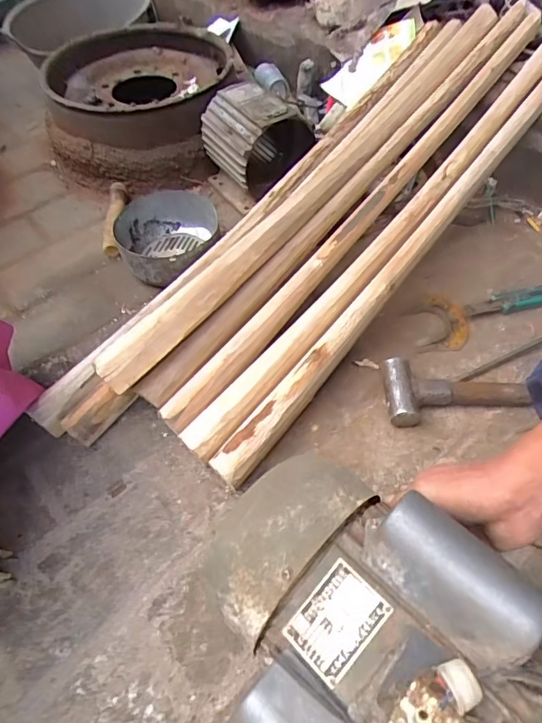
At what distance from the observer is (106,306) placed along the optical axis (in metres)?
0.779

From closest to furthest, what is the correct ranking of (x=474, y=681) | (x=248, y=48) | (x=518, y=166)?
(x=474, y=681), (x=518, y=166), (x=248, y=48)

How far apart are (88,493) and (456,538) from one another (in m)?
0.454

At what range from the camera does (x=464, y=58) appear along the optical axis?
838 mm

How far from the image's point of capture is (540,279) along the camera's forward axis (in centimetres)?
76.6

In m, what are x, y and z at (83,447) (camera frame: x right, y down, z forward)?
(-0.253, 0.116, 0.621)

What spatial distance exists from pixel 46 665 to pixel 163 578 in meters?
0.140

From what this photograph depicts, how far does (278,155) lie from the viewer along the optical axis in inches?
36.76

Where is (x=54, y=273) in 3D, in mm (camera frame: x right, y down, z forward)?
(-405, -164, 858)

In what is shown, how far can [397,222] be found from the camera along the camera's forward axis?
0.720 m

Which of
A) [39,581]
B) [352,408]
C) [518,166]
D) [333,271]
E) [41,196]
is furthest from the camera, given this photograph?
[41,196]

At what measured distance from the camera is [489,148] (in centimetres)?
74.3

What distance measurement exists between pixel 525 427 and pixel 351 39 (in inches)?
34.51

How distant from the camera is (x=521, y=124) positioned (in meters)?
0.764

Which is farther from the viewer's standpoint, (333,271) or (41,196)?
(41,196)

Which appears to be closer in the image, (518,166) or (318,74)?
(518,166)

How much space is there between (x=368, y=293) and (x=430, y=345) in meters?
0.132

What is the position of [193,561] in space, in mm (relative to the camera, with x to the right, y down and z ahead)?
(-89, 231, 533)

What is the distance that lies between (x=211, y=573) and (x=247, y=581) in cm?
3.9

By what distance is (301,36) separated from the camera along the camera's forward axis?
41.27 inches

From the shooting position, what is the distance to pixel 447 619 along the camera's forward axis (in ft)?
1.006

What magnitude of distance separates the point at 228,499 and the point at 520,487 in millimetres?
340

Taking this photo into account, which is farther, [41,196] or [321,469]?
[41,196]
